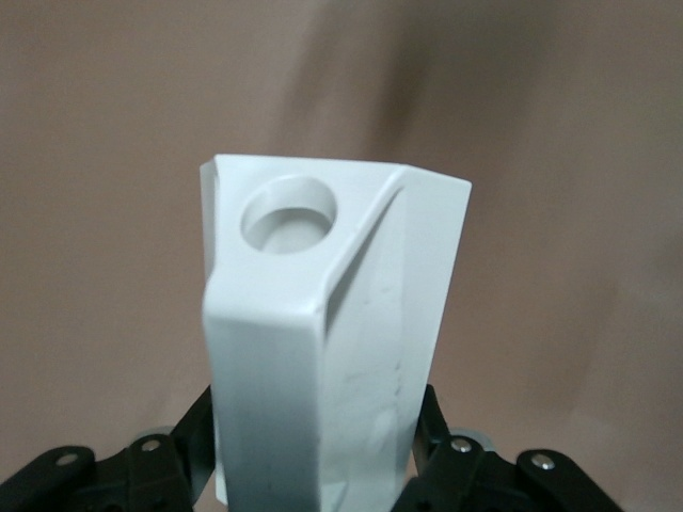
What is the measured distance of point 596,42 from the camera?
1.658 ft

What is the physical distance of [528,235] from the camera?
0.51 meters

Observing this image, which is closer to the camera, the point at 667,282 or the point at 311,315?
the point at 311,315

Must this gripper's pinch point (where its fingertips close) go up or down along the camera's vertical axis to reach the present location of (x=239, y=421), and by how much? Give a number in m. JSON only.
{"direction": "up", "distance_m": 0.025}

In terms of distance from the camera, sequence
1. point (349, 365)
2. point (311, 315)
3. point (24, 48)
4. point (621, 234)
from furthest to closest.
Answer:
point (621, 234) → point (24, 48) → point (349, 365) → point (311, 315)

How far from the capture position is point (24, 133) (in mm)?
449

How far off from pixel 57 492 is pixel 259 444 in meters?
0.05

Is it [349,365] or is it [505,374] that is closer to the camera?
[349,365]

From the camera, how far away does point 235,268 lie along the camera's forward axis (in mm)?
88

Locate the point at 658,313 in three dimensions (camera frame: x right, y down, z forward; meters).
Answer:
(0.402, 0.067, 0.525)

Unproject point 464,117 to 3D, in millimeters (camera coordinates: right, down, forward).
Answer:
(144, -171, 494)

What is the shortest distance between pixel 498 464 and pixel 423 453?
0.080ft

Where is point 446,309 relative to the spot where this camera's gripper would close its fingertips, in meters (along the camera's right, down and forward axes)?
(0.133, -0.003, 0.334)

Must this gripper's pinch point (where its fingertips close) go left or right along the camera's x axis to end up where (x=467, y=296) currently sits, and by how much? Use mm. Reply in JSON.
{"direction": "right", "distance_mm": 159}

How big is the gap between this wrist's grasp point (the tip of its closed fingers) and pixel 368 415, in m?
0.05

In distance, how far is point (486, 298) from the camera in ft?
1.65

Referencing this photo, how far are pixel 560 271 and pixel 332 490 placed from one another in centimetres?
47.9

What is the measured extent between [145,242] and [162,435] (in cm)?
39.6

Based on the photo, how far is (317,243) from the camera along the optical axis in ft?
0.30

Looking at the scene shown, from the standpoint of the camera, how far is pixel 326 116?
18.85 inches

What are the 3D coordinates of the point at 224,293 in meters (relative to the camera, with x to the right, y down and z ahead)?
(-0.024, 0.007, 0.084)

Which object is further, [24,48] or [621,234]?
[621,234]

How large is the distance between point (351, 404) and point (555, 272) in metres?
0.47

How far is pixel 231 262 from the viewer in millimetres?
89

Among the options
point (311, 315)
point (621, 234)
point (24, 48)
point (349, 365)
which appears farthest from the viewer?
point (621, 234)

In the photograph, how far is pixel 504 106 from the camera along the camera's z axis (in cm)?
49.7

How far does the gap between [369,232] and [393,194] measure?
0.01 metres
